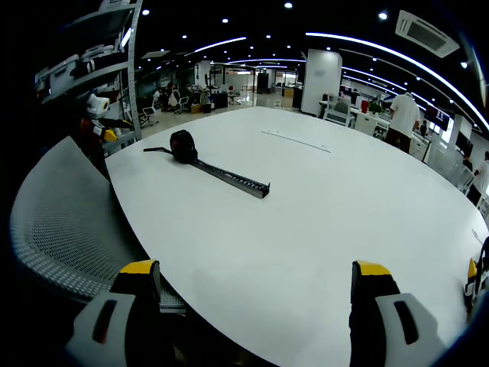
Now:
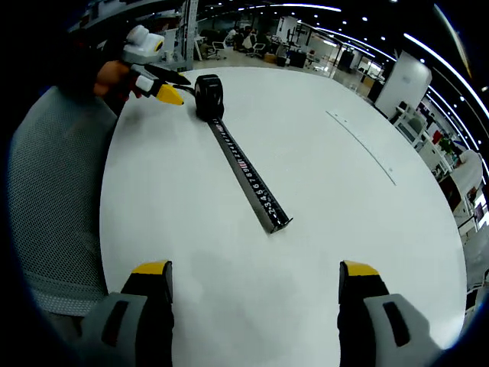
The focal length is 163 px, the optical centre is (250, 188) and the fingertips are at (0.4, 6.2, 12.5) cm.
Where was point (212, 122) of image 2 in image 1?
[193, 162]
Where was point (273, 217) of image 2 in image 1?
[260, 188]
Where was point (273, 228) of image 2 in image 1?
[262, 194]
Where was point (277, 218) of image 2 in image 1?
[262, 188]
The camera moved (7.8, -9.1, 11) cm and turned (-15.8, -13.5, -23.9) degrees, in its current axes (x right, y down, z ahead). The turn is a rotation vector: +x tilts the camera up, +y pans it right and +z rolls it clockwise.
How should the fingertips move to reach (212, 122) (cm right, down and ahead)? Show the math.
In image 1: (193, 162)
Lens distortion: small
Without the rotation = (193, 162) rotated by (15.8, 13.5, 23.9) degrees = (255, 101)
Shift in x = 255 - 212 = 43 px
Pixels from centre = 255 - 250 = 5 px
Depth = (focal length * move right - pixels from centre * move ahead) / shift = (163 * 7.8 - 5 * 11) / 43 = (1271.4 - 55) / 43 = 1216.4 / 43 = 28.3 cm
Right of the camera ~ -7.2 cm
Down from the camera ~ -12.4 cm
Offset = (right, down, depth) - fingertips = (-7.2, -12.4, 28.3) - (0.4, 6.2, 12.5) = (-7.6, -18.6, 15.8) cm
Would the fingertips close on that exact spot? no
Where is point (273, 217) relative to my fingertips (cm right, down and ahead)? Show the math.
In image 1: (260, 188)
Lens distortion: small
Without the rotation = (260, 188) rotated by (15.8, 13.5, 23.9) degrees = (309, 155)
Shift in y = 155 - 217 = -62 px
Pixels from centre = 155 - 188 = -33 px
Depth = (focal length * move down - pixels from centre * move ahead) / shift = (163 * (-9.1) - (-33) * 11) / (-62) = (-1483.3 - (-363)) / (-62) = -1120.3 / (-62) = 18.1 cm
Right of the camera = (x - centre x) * depth / focal length = (273 - 250) * 18.1 / 163 = 2.6 cm
Down from the camera = (y - centre y) * depth / focal length = (217 - 188) * 18.1 / 163 = 3.2 cm
Offset = (right, down, depth) - fingertips = (2.6, 3.2, 18.1) - (0.4, 6.2, 12.5) = (2.2, -3.0, 5.6) cm
Would the fingertips close on that exact spot? no
